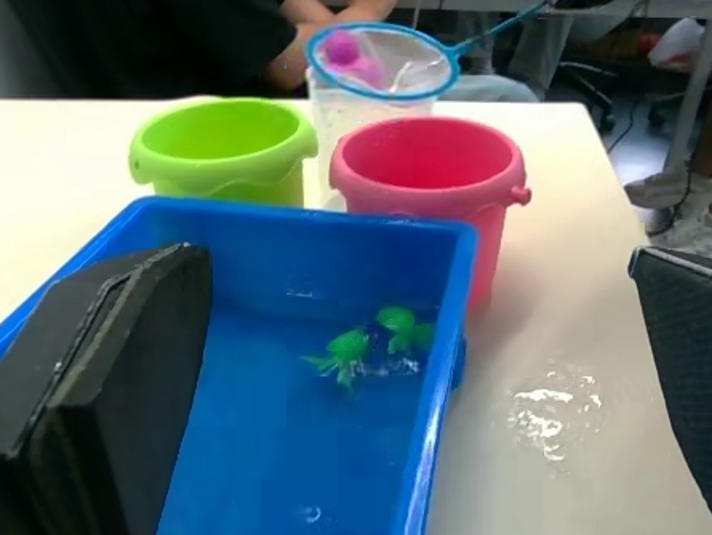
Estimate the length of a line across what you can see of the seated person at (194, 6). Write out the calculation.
Actual size ≈ 48.2 cm
Opposite edges: (79, 6), (394, 6)
Apparent size = 394 − 79 = 315 px
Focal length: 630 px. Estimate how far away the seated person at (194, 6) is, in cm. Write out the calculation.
Distance = focal length × actual size ÷ apparent size = 630 × 48.2 ÷ 315 = 96.4 cm
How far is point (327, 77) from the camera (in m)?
0.440
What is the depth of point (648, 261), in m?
0.095
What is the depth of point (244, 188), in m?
0.372
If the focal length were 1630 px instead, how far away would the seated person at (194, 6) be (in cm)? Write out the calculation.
Distance = focal length × actual size ÷ apparent size = 1630 × 48.2 ÷ 315 = 249.4 cm
